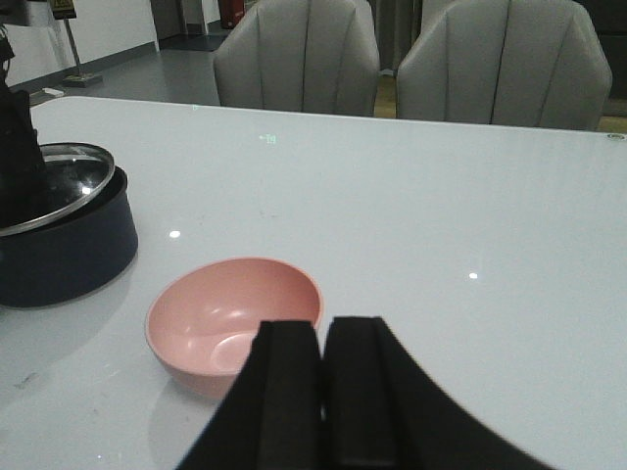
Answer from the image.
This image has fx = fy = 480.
which is deeper the spot at pixel (462, 393) or the spot at pixel (62, 136) Answer: The spot at pixel (62, 136)
The spot at pixel (62, 136) from the spot at pixel (443, 93), distance? Answer: Around 828 mm
Checking: how far is the spot at pixel (187, 164) from my camera right now? Answer: Around 754 mm
How do the spot at pixel (540, 291) and the spot at pixel (443, 93) compare, which is closer to the camera? Answer: The spot at pixel (540, 291)
distance camera the spot at pixel (570, 199) Answer: Around 602 mm
depth of the spot at pixel (24, 368) Answer: Around 406 mm
